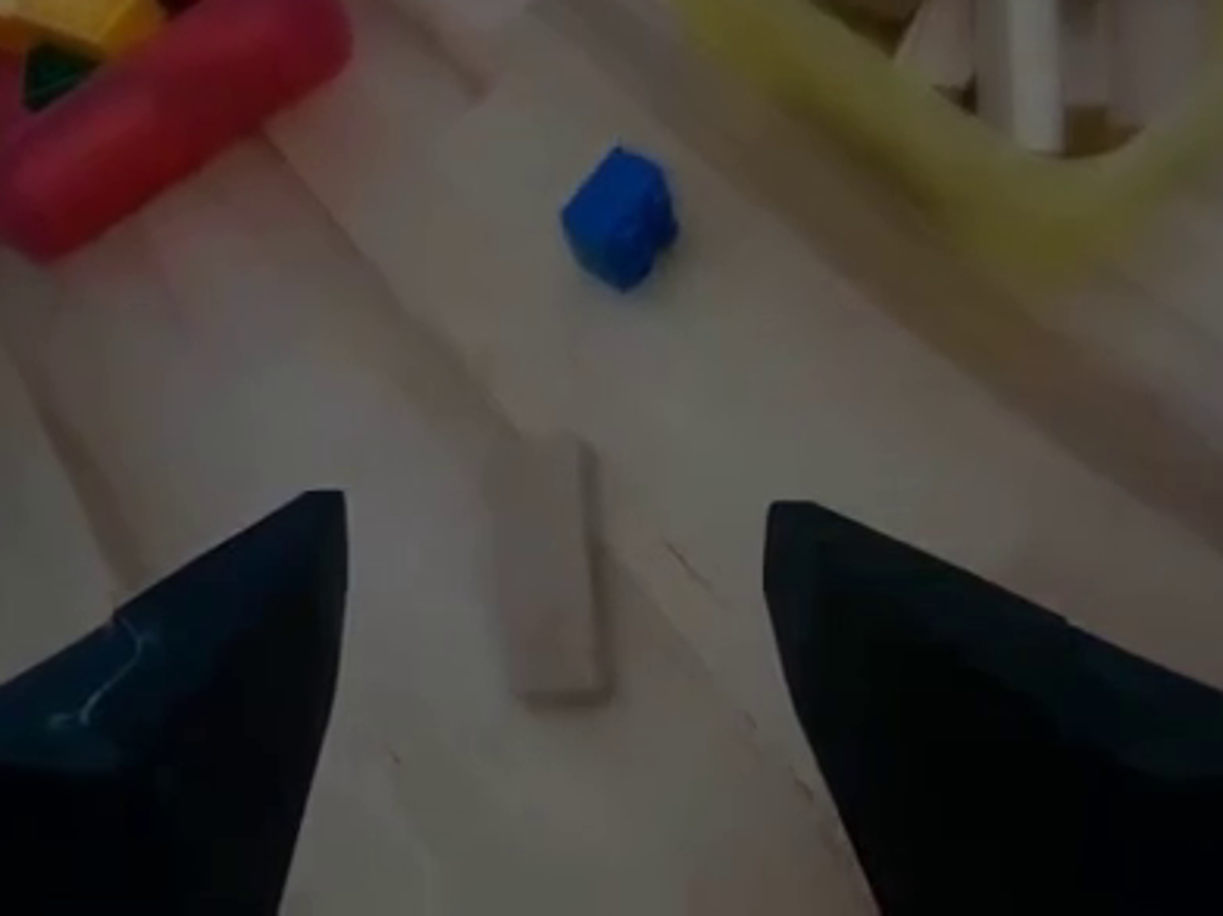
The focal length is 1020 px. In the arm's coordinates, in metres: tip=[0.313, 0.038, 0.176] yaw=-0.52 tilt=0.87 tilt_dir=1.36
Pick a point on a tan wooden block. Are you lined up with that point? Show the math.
Tan wooden block: pixel (555, 576)
Spot straight below the gripper: (761, 726)
Gap right in the picture ~ -0.052 m
Gap up in the picture ~ 0.042 m
Picture right, in the arm's axes = (cos(yaw), sin(yaw)) = (cos(-0.52), sin(-0.52)) = (0.868, -0.497)
Picture up, in the arm's axes = (-sin(yaw), cos(yaw)) = (0.497, 0.868)
Move = gap right * picture right + gap up * picture up = -0.052 * (0.868, -0.497) + 0.042 * (0.497, 0.868) = (-0.024, 0.062) m
Target = tip + move = (0.313, 0.038) + (-0.024, 0.062) = (0.289, 0.100) m
Length of the move = sqrt((-0.024)**2 + 0.062**2) = 0.066 m
Lined up (within 0.02 m)? 0.066 >= 0.02, so no
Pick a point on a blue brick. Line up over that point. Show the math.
Blue brick: pixel (617, 214)
Spot straight below the gripper: (761, 726)
Gap right in the picture ~ -0.022 m
Gap up in the picture ~ 0.149 m
Picture right, in the arm's axes = (cos(yaw), sin(yaw)) = (cos(-0.52), sin(-0.52)) = (0.868, -0.497)
Picture up, in the arm's axes = (-sin(yaw), cos(yaw)) = (0.497, 0.868)
Move = gap right * picture right + gap up * picture up = -0.022 * (0.868, -0.497) + 0.149 * (0.497, 0.868) = (0.055, 0.140) m
Target = tip + move = (0.313, 0.038) + (0.055, 0.140) = (0.368, 0.178) m
Length of the move = sqrt(0.055**2 + 0.140**2) = 0.150 m
Lined up already (within 0.02 m)? 0.150 >= 0.02, so no
